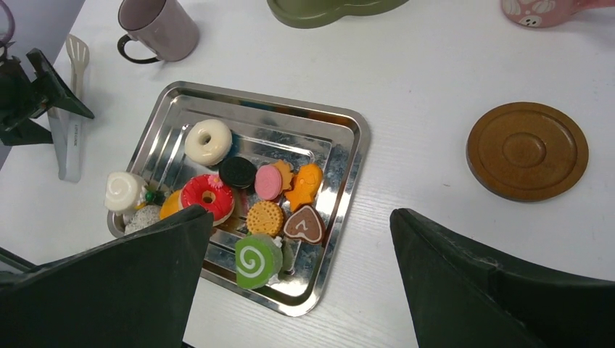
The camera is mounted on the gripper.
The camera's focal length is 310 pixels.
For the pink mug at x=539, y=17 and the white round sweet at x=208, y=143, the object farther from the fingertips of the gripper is the pink mug.
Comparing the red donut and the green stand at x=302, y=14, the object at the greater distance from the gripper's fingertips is the green stand.
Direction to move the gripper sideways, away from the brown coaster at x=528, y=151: left.
